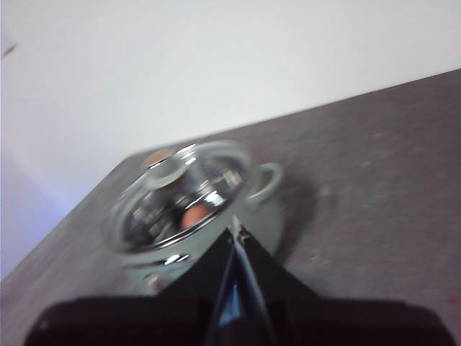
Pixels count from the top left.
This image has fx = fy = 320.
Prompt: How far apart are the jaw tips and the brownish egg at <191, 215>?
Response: 36.7 centimetres

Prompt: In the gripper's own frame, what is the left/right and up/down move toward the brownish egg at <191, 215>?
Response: 6.6 centimetres to the left, then 16.8 centimetres down

